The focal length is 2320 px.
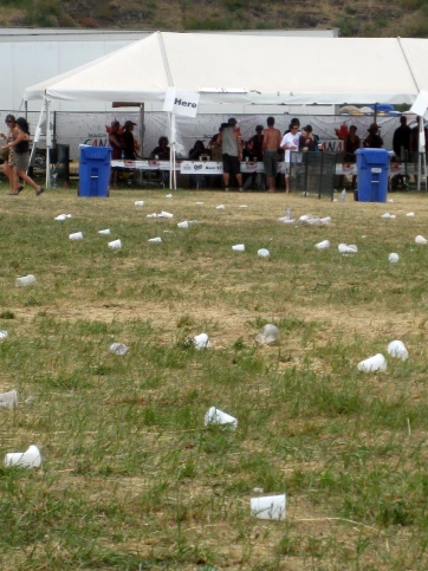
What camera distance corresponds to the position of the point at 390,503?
7.55 metres

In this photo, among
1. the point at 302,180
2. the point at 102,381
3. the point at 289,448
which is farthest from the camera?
the point at 302,180

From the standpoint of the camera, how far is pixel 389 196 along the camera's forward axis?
4667 centimetres

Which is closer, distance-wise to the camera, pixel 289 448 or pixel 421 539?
pixel 421 539

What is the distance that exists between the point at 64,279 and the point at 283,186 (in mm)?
34547

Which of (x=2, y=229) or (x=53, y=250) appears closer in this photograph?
(x=53, y=250)

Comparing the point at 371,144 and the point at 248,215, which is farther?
the point at 371,144

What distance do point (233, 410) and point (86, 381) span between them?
4.08 feet

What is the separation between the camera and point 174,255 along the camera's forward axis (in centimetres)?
2112

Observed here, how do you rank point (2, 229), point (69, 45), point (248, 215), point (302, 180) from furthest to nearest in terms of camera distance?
point (69, 45) > point (302, 180) > point (248, 215) > point (2, 229)

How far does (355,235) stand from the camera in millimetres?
26439

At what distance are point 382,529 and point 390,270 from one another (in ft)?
40.6

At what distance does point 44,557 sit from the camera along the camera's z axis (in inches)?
261

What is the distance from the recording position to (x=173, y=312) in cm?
1497

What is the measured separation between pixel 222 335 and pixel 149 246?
9.34 m

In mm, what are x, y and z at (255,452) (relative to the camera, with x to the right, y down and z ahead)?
(158, 628, 8724)

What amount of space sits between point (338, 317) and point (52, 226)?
1272 cm

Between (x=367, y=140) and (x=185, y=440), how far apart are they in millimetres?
43914

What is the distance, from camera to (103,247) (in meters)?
22.3

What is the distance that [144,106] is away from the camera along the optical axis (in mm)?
56205

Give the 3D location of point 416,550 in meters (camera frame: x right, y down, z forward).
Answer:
(0.60, 0.78, 6.81)

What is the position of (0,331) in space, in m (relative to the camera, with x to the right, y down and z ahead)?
(-1.20, 0.26, 13.05)

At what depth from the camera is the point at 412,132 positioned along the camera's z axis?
53483mm
